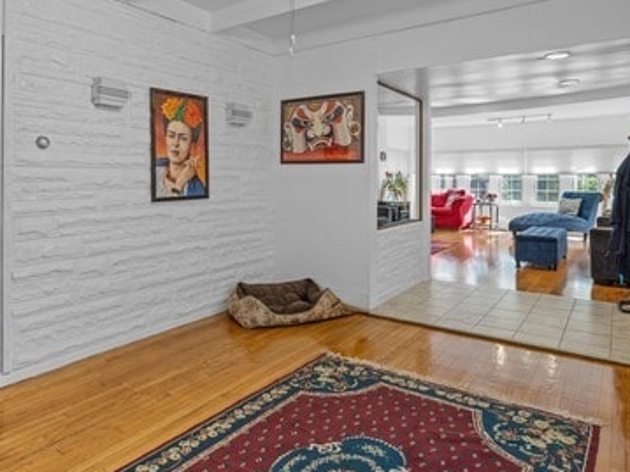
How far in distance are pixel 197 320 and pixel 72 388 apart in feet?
4.71

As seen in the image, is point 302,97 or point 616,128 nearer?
point 302,97

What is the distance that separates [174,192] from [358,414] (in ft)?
7.69

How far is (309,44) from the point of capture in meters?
4.72

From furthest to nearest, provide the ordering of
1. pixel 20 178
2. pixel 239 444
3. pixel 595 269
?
pixel 595 269 > pixel 20 178 > pixel 239 444

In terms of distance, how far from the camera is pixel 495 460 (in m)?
2.30

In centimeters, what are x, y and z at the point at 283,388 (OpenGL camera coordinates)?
(-20, -89, -299)

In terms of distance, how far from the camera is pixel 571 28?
349 cm

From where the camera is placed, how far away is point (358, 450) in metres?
2.36

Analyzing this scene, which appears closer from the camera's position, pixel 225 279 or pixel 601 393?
pixel 601 393

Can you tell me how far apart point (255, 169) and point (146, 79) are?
152 centimetres

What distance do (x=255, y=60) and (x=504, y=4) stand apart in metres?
2.37

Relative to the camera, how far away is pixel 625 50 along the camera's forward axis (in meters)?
3.71

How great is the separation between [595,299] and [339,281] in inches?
104

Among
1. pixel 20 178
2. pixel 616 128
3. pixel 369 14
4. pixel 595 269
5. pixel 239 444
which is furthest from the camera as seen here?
pixel 616 128

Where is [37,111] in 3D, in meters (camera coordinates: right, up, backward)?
(-1.83, 0.82, -3.00)

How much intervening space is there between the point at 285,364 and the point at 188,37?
283 cm

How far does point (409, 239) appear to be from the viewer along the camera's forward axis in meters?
5.53

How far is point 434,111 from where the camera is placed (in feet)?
27.8

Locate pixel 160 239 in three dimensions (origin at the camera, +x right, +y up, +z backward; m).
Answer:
(-1.29, -0.02, -3.94)

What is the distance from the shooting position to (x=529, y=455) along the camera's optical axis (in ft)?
7.73

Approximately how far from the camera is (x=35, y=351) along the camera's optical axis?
10.4 ft

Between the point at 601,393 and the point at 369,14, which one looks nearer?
the point at 601,393
